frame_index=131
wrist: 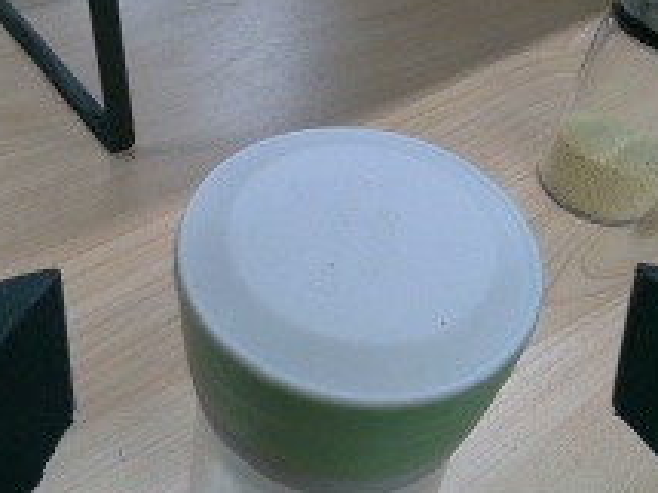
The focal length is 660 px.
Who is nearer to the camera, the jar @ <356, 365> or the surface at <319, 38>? the jar @ <356, 365>
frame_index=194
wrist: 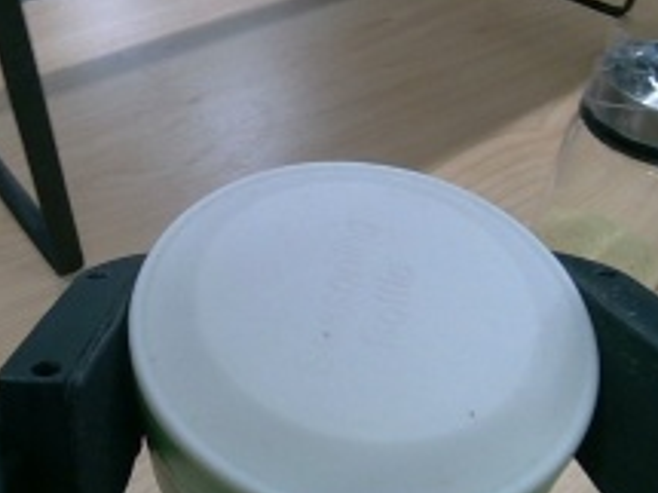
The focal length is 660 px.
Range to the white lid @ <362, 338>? 3 inches
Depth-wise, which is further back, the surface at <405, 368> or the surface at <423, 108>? the surface at <423, 108>
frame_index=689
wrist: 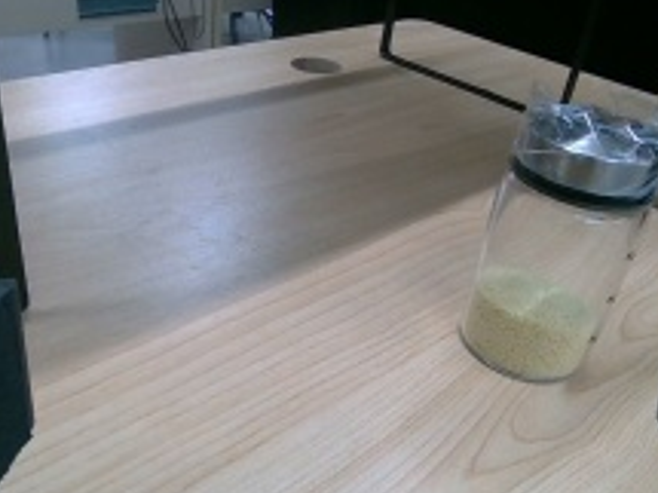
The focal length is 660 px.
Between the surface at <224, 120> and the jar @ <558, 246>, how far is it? 14 inches
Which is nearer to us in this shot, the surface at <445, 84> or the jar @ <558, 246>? the jar @ <558, 246>
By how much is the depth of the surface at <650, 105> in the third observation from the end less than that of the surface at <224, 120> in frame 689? 10 inches
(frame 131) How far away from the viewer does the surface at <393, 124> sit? 17 inches
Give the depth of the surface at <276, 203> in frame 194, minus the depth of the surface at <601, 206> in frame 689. -8 inches
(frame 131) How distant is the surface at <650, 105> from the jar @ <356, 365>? 10 inches
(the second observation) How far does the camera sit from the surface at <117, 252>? 14 inches
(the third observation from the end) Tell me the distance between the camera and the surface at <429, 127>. 17 inches
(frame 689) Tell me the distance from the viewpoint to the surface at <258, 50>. 30 inches
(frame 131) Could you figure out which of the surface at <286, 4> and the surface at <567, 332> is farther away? the surface at <286, 4>
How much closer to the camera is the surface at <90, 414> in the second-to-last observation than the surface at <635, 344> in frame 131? 1 inch
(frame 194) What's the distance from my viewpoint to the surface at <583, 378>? 3 inches
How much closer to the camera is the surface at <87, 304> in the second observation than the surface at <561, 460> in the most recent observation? 8 inches
